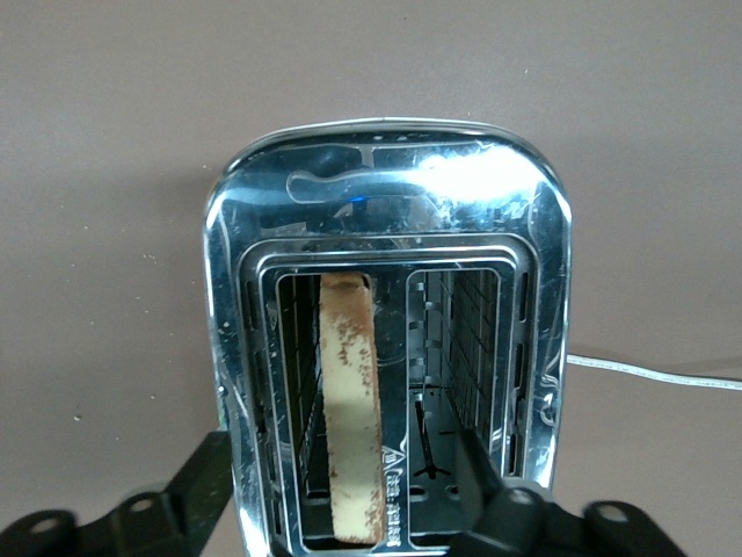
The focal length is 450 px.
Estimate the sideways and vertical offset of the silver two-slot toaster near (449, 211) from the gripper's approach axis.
The gripper should go 3.9 cm right and 8.4 cm up.
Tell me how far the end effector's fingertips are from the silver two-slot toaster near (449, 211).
9.4 cm in a straight line.
